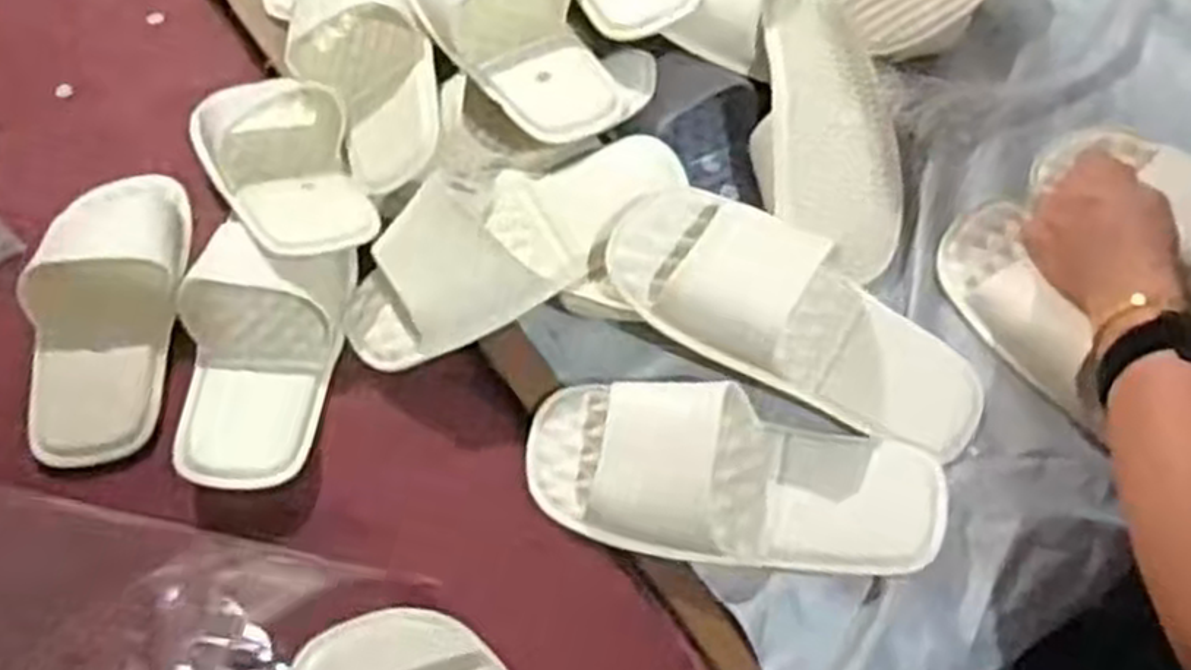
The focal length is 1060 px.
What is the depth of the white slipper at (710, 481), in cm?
62.4
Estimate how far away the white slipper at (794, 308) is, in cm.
64.8
